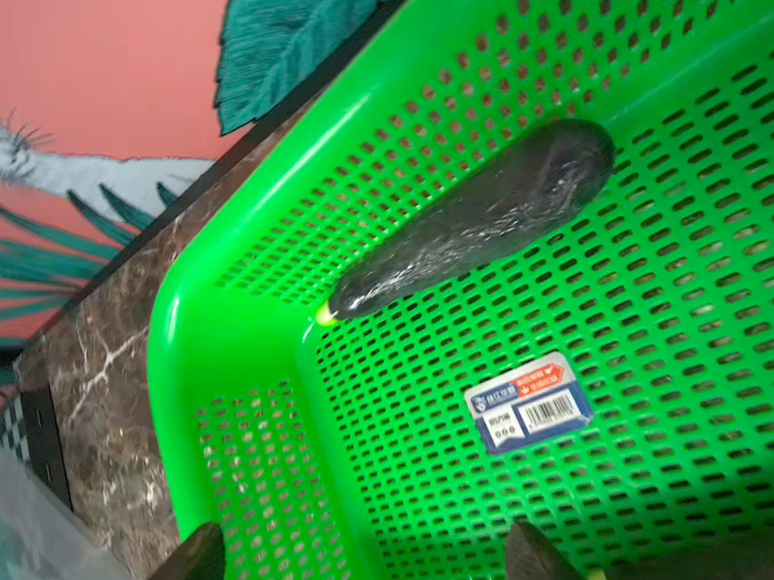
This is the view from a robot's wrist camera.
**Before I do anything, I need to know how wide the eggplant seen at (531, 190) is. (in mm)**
37

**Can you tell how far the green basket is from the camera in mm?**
156

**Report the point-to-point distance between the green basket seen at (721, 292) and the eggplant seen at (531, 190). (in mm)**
85

